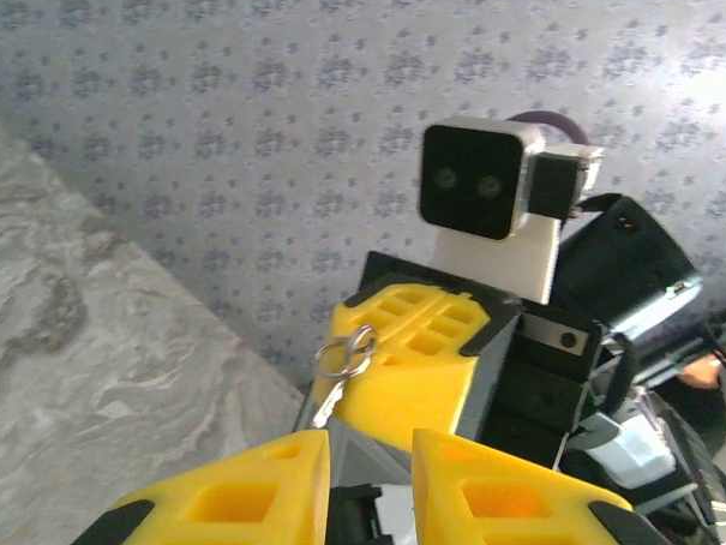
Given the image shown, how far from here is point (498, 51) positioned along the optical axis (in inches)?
22.62

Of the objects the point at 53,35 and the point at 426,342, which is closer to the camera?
the point at 426,342

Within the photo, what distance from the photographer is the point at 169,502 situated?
63 millimetres

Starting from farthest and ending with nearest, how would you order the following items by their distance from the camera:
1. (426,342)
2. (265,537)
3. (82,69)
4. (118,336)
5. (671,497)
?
1. (82,69)
2. (118,336)
3. (671,497)
4. (426,342)
5. (265,537)

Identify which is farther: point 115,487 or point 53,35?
point 53,35

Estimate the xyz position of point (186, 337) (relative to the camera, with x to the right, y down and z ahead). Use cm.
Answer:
(-23.5, 8.7, 62.2)

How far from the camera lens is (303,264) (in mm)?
699

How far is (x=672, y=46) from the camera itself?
557 mm

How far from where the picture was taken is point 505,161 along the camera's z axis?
144 mm

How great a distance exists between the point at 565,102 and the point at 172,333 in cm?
58.0

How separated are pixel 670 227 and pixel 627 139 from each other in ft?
0.440

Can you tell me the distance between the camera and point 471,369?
0.115 m

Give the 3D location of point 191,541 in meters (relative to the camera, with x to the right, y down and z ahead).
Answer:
(-0.022, 0.034, 0.058)

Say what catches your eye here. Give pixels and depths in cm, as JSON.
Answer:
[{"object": "key", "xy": [329, 400], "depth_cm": 10.4}]

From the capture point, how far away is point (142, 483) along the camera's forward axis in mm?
456

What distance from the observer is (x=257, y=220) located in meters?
0.682

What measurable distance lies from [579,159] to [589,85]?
20.38 inches

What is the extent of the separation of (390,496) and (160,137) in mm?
552
